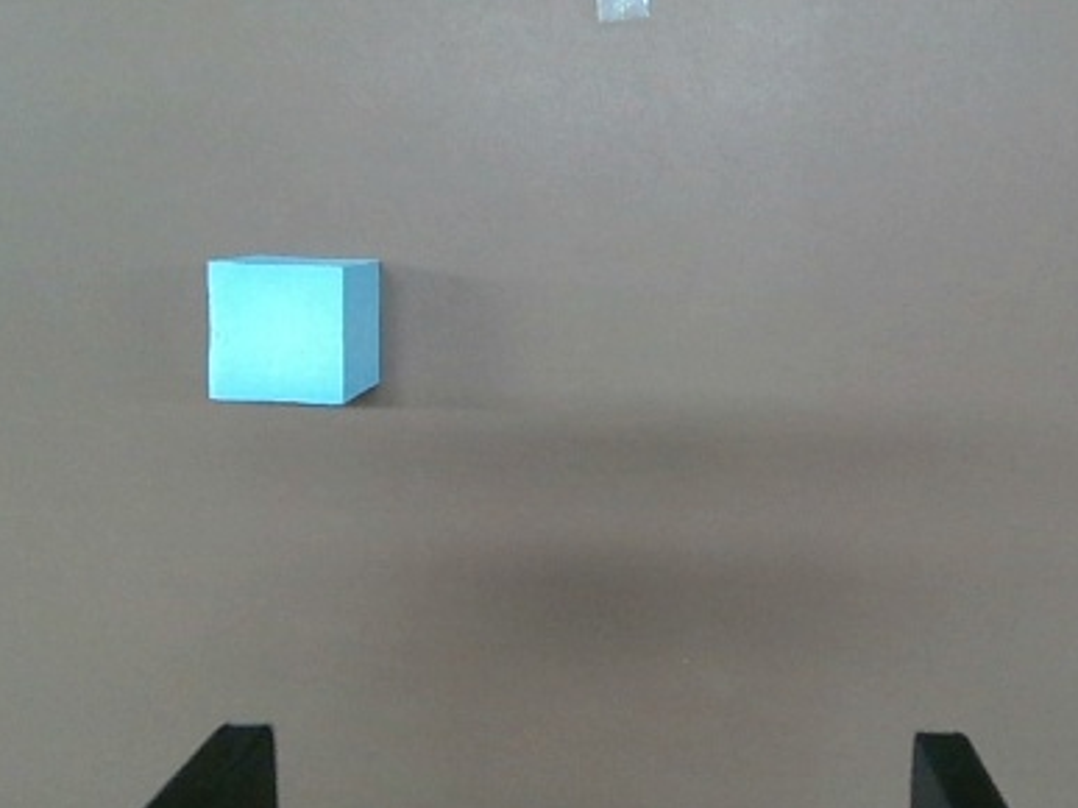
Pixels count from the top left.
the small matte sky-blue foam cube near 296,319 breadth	7.6 centimetres
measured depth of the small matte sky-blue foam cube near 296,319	47.1 centimetres
